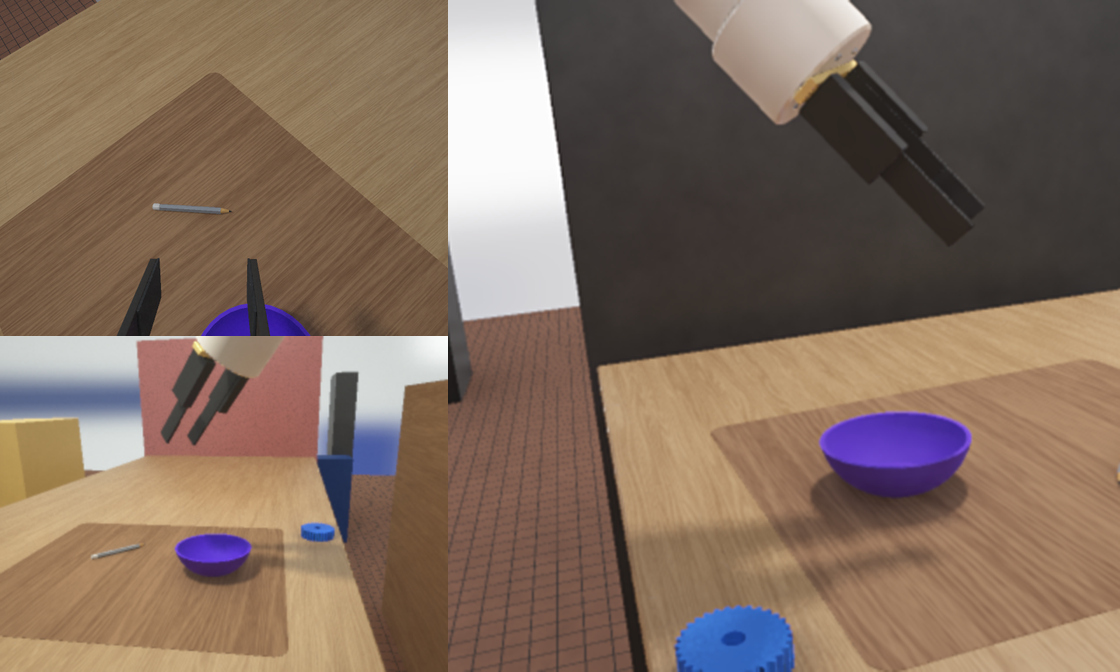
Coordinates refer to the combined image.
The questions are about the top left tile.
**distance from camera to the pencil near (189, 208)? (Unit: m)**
0.351 m

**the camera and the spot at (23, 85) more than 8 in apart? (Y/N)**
Y

